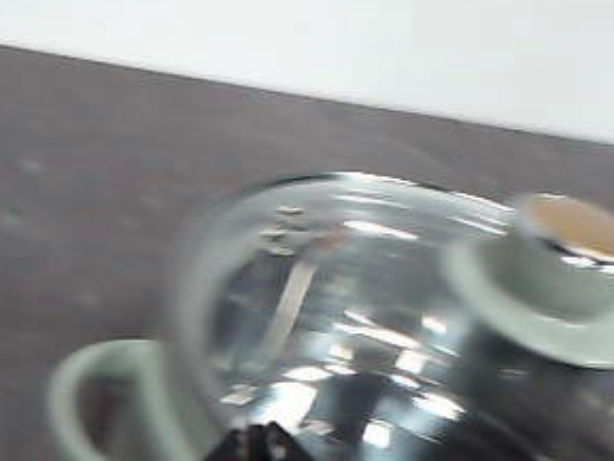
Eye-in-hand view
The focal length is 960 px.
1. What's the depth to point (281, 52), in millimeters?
840 mm
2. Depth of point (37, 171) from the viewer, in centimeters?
61.3 cm
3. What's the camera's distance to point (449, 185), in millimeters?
785 mm
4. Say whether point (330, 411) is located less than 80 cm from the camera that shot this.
Yes
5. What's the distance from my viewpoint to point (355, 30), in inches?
33.4 in
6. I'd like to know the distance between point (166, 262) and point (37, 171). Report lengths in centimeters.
11.6 cm
